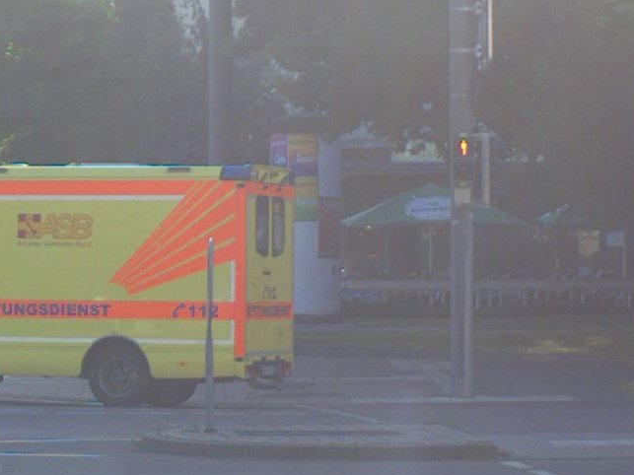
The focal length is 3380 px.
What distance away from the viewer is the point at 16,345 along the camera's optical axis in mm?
38238

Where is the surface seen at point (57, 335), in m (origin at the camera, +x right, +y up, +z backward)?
(-2.93, -1.10, -38.15)

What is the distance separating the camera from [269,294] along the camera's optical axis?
37250mm

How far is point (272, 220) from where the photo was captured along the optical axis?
123 ft

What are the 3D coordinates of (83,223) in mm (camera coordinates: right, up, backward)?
(-2642, 157, -38173)

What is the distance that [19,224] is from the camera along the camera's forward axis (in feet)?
126

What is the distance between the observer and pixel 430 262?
254 feet

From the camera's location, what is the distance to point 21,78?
261 ft

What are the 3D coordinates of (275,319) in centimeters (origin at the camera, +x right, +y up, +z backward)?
(-46, -91, -3750)

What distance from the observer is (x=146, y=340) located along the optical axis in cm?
3796

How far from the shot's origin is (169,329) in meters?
37.8

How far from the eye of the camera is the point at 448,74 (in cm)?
4582
